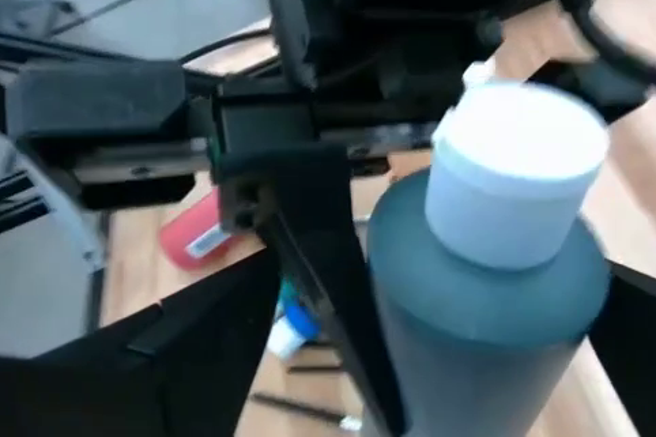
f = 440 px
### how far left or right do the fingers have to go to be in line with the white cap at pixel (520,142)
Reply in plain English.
I need to move sideways to line up with the white cap at pixel (520,142), and the move is 1.0 cm right.

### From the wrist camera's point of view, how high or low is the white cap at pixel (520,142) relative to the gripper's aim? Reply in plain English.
To line the gripper up with the white cap at pixel (520,142) in its own frame, it must move 3.9 cm up.

